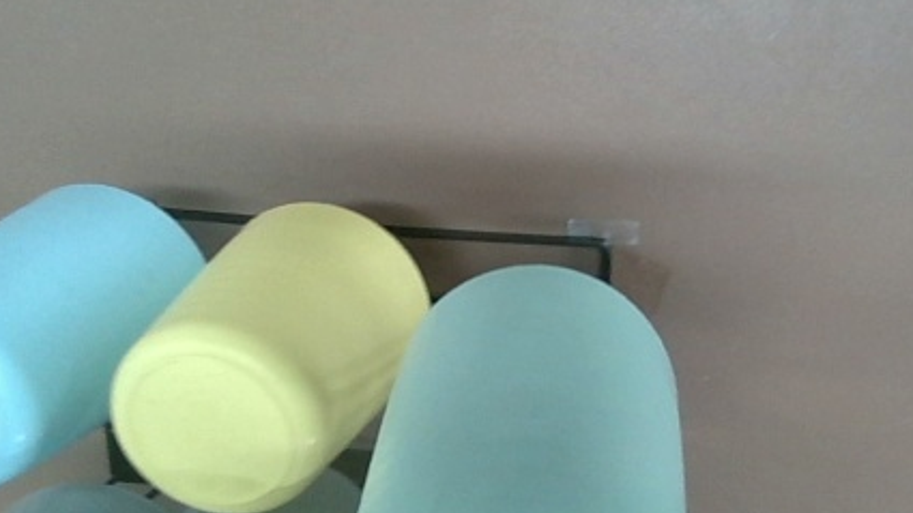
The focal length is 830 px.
Scrolling through this picture from its upper end, which of the tumbler or the yellow cup do you come across first? Format: JSON

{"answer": "the yellow cup"}

False or true: from the camera, it is false that the tumbler is right of the yellow cup? Format: JSON

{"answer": "false"}

An arm moving in from the image's right side grabs the first object it reaches horizontally. Which is it, the yellow cup or the tumbler? Format: JSON

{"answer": "the tumbler"}

If the image is revealed gradually from the bottom up, which of the yellow cup or the tumbler appears last? Format: JSON

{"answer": "the yellow cup"}

Would the tumbler need a longer hook than the yellow cup to pull it in to the camera? Format: JSON

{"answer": "no"}

